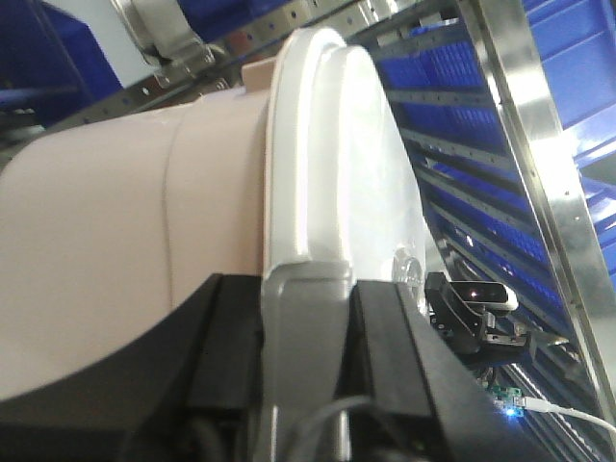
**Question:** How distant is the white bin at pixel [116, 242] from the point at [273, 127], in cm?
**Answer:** 6

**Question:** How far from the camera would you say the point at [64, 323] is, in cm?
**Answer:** 15

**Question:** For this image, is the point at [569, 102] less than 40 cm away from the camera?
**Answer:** Nope

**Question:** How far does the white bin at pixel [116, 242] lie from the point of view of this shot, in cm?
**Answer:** 14

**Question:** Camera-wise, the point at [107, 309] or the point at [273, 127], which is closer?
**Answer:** point at [273, 127]

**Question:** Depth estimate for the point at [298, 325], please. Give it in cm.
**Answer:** 10

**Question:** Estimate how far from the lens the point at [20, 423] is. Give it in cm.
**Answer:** 5

